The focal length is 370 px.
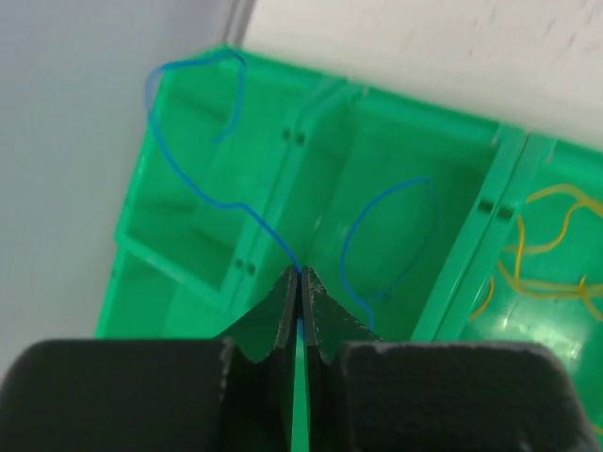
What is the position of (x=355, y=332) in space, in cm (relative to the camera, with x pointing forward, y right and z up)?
(8.1, 1.1, -2.2)

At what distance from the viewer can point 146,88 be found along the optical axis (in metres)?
0.346

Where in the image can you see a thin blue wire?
(203,193)

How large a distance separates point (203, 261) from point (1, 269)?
0.167m

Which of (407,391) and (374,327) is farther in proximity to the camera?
(374,327)

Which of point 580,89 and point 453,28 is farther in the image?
point 453,28

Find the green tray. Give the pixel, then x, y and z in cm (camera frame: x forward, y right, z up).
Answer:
[316,132], at (22.7, 0.8, 6.1)

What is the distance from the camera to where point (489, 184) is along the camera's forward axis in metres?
0.185

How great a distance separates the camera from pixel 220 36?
0.361 meters

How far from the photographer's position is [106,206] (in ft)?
1.180

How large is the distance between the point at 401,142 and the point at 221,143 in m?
0.161

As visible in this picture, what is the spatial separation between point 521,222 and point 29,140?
1.179 ft

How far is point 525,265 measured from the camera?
0.242m

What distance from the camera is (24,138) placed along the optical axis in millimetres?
275

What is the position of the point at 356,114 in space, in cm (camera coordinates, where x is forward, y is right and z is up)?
(25.5, 3.7, 8.1)

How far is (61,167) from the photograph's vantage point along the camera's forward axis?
30.6cm

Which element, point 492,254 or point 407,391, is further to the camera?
point 492,254

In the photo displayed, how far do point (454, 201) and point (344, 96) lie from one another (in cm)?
10.6

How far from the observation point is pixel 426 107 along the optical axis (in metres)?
0.236
